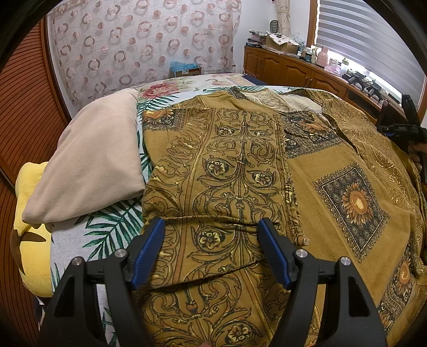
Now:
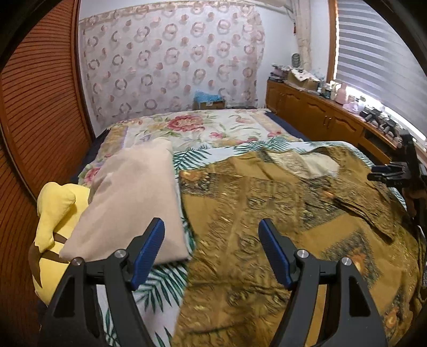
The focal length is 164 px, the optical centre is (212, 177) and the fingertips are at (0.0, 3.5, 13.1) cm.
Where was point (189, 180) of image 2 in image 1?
[151, 118]
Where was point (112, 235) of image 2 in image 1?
[65, 177]
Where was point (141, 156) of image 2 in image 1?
[101, 102]
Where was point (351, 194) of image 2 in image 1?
[338, 128]
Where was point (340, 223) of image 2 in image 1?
[331, 154]
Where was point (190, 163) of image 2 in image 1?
[156, 106]
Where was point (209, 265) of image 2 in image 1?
[168, 196]
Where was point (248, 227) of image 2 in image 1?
[217, 150]
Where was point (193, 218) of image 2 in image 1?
[153, 151]
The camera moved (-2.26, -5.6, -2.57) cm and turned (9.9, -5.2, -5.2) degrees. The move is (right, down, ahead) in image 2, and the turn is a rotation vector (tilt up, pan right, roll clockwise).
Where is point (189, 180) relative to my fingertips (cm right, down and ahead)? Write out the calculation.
Same point in image 1: (151, 118)
Lens distortion: too large to triangulate
Depth by eye ≈ 24.9 cm
Right of the camera = (x − centre x) × depth ÷ focal length = (189 − 212) × 24.9 ÷ 164 = -3.5 cm
Down from the camera = (y − centre y) × depth ÷ focal length = (180 − 177) × 24.9 ÷ 164 = 0.5 cm
Offset = (right, down, depth) − fingertips = (-3.5, 0.5, 24.9) − (0.0, 3.5, 13.1) = (-3.5, -3.0, 11.8) cm
Between the fingers? no
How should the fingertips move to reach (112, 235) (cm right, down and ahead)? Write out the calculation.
Same point in image 1: (65, 177)
Lens distortion: too large to triangulate
Depth by eye ≈ 15.1 cm
Right of the camera ≈ -11.2 cm
Down from the camera ≈ 6.5 cm
Offset = (right, down, depth) − fingertips = (-11.2, 6.5, 15.1) − (0.0, 3.5, 13.1) = (-11.2, 3.0, 2.0) cm
Between the fingers? no
